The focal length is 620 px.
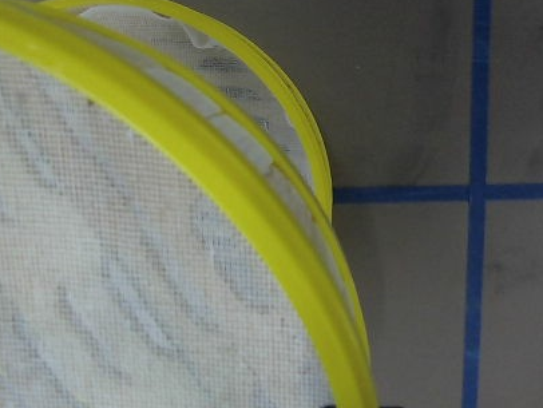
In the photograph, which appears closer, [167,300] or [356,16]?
[167,300]

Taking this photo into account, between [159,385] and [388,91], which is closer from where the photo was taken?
[159,385]

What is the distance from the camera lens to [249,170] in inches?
4.37

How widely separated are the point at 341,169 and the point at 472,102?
8.6cm

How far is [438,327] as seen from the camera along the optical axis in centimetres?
38.4

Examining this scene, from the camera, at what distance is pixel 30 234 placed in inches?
6.29

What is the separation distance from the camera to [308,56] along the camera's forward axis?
364 millimetres

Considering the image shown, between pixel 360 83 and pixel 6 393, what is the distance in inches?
10.14

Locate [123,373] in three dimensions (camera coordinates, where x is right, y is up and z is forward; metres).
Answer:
(-0.039, -0.045, 0.166)

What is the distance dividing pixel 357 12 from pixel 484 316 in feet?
0.657

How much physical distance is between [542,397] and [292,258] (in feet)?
1.126

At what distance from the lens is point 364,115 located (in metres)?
0.366

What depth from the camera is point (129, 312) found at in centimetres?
16.2

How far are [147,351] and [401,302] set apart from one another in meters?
0.248

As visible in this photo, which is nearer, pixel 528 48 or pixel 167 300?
pixel 167 300

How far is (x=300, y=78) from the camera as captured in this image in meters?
0.366

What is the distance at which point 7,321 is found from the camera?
0.168m

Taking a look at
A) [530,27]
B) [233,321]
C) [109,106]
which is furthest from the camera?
[530,27]

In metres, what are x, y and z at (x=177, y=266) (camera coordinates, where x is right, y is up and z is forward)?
(-0.023, -0.016, 0.156)

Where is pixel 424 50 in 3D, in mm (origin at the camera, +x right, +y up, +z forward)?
(89, 89, 357)

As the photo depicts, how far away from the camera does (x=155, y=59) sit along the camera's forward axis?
12.0 cm

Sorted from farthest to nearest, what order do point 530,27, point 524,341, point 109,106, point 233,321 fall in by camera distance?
point 524,341
point 530,27
point 233,321
point 109,106
